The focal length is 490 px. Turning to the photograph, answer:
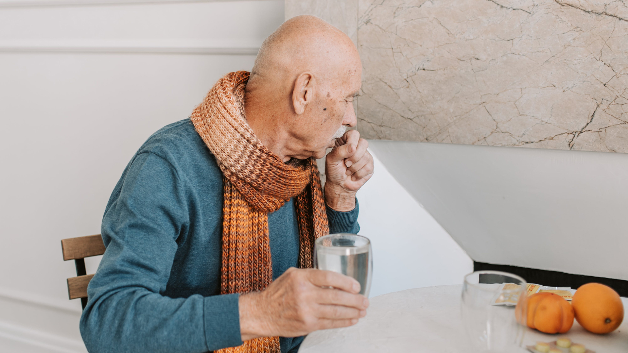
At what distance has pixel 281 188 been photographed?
1.26 m

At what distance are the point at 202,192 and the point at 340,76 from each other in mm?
440

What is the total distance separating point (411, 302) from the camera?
1.12m

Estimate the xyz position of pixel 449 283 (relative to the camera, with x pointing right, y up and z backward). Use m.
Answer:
(0.56, -0.44, -2.02)

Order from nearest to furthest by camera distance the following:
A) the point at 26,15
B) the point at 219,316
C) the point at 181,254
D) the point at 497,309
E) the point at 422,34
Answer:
the point at 497,309 < the point at 219,316 < the point at 181,254 < the point at 422,34 < the point at 26,15

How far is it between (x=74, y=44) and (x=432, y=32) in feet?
5.04

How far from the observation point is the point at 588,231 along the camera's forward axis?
1.63 metres

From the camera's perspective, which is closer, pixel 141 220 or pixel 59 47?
pixel 141 220

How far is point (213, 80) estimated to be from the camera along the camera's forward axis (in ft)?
6.27

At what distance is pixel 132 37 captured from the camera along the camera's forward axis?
203 cm

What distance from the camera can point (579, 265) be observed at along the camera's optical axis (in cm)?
177

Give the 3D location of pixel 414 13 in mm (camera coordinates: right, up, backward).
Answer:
(301, 489, -1479)

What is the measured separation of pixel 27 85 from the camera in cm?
229

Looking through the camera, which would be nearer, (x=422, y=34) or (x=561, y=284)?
(x=422, y=34)

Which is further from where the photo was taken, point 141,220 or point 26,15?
point 26,15

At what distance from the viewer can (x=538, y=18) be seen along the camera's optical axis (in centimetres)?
133

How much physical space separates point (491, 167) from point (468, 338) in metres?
0.90

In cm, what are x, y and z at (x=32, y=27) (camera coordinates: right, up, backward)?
(-126, 67, -221)

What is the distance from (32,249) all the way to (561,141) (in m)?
2.41

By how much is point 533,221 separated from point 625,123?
1.60 ft

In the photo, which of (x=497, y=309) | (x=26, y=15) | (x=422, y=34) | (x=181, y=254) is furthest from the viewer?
(x=26, y=15)

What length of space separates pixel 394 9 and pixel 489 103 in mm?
405

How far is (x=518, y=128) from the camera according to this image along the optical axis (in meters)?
1.44
